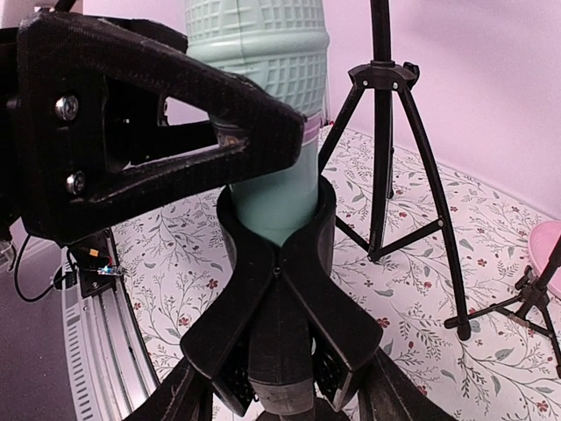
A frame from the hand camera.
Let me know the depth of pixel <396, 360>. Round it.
30 cm.
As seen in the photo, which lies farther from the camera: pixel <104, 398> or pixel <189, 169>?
Pixel <104, 398>.
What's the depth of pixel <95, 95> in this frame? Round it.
6 cm.
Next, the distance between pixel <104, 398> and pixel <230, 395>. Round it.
36 cm.
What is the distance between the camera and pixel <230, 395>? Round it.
7 cm.
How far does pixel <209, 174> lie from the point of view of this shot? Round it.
8 cm.
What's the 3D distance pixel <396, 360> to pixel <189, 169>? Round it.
33 cm.
